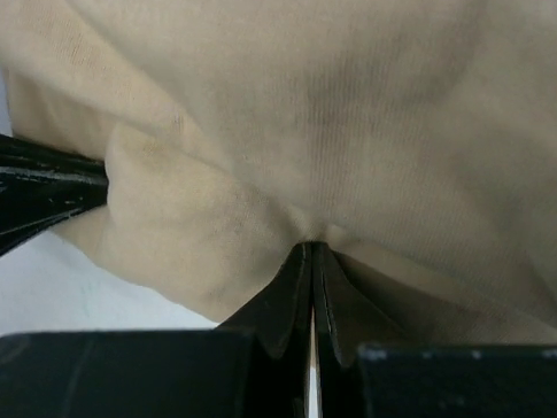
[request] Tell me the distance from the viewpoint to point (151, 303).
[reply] 222 millimeters
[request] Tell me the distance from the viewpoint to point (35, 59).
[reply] 152 millimeters
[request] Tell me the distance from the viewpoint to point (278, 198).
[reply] 138 millimeters
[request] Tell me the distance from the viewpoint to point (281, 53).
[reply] 109 millimeters
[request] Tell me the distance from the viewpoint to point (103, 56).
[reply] 142 millimeters
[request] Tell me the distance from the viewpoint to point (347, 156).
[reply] 113 millimeters
